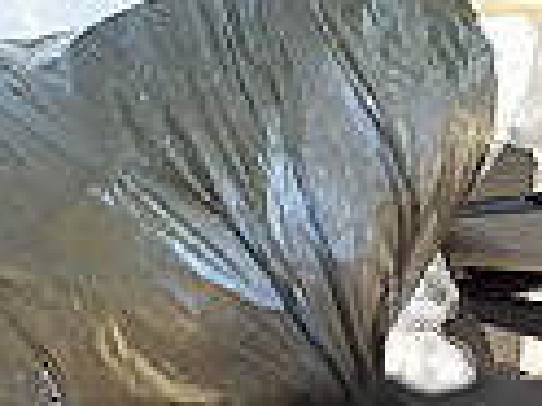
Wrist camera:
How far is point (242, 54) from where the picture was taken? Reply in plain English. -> 136mm.
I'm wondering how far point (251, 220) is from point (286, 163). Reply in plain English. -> Best guess: 21mm.
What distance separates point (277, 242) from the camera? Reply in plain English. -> I'd estimate 120mm.
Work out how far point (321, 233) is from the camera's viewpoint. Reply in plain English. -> About 121mm from the camera.
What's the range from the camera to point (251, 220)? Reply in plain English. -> 121mm from the camera.
